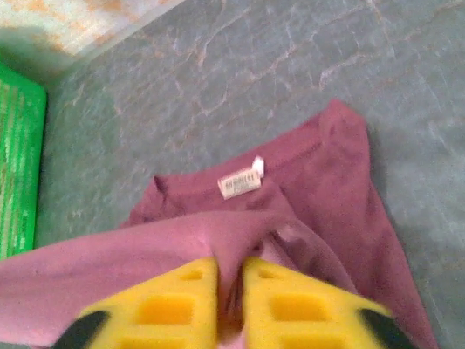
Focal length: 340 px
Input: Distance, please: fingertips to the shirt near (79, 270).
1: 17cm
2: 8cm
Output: 2
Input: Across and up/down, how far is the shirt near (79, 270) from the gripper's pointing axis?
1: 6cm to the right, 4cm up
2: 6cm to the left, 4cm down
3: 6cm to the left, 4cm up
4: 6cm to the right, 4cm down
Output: 2
